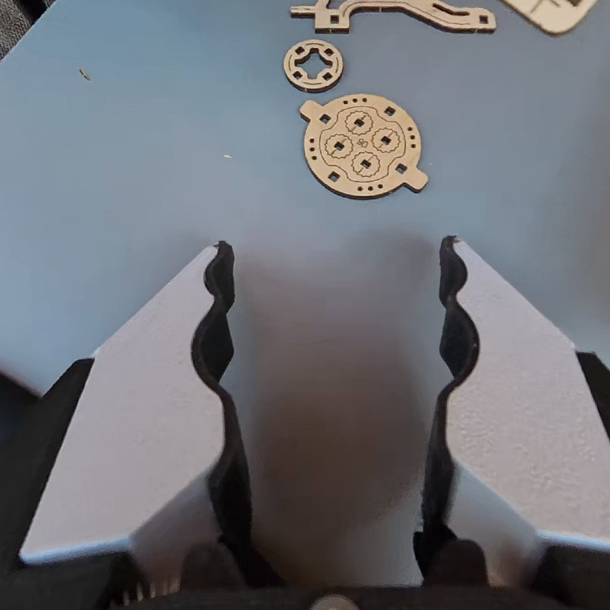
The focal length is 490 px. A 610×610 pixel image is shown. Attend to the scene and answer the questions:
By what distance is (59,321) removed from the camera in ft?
0.536

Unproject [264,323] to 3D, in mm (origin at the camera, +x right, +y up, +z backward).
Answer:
(-12, -5, -158)

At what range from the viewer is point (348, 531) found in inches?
5.55

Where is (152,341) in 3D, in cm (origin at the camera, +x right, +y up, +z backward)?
(-2.9, -0.7, -9.8)

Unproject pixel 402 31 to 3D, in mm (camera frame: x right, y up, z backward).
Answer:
(39, 106, -183)

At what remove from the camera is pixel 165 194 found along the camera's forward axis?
0.565 ft

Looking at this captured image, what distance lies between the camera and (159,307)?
0.107 meters

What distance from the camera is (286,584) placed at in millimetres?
139

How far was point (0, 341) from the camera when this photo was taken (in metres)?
0.162

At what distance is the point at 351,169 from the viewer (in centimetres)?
16.7

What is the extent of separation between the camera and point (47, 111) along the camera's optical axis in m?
0.183

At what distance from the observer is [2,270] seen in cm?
16.9
